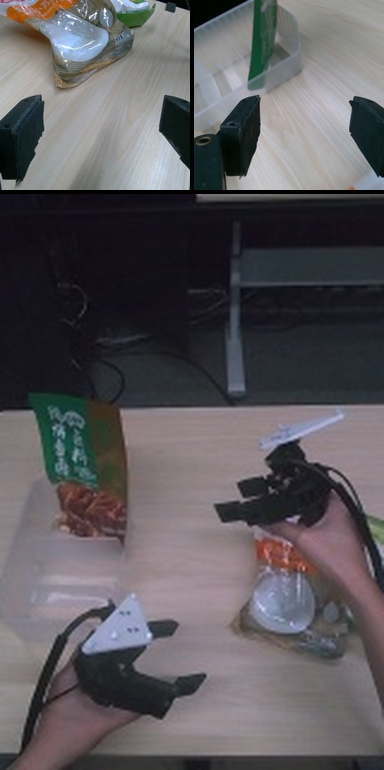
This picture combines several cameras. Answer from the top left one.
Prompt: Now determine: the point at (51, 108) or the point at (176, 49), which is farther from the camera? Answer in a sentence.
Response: The point at (176, 49) is the farther one.

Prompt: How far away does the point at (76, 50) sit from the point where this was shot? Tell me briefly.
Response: Looks like 20.6 centimetres.

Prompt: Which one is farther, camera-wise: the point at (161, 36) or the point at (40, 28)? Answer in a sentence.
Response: The point at (161, 36) is deeper.

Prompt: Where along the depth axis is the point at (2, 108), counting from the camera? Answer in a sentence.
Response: I'd say 18.0 centimetres.

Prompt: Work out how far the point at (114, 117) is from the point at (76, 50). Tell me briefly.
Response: Just about 9.1 centimetres.

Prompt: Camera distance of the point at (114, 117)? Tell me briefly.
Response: 19.2 centimetres from the camera.

